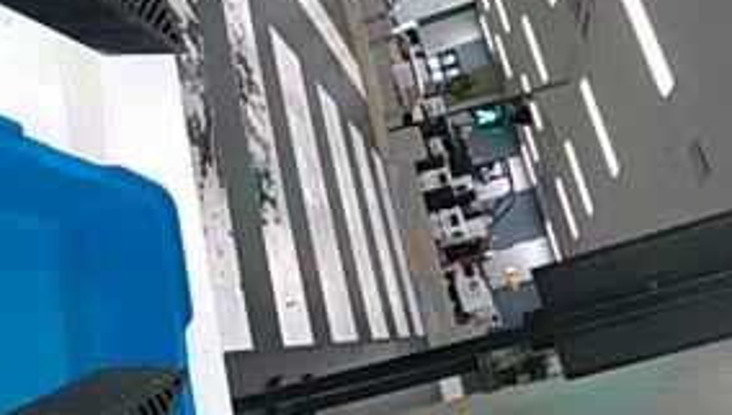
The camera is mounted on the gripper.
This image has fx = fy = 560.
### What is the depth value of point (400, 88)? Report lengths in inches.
Its depth is about 291 inches.

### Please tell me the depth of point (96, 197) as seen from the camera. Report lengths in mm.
Estimated at 447 millimeters.

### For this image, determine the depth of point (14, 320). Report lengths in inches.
Its depth is about 16 inches.

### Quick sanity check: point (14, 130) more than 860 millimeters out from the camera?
Nope.

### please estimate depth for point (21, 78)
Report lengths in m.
Somewhere near 0.48 meters.

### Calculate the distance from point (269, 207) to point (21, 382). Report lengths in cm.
roughly 263 centimeters

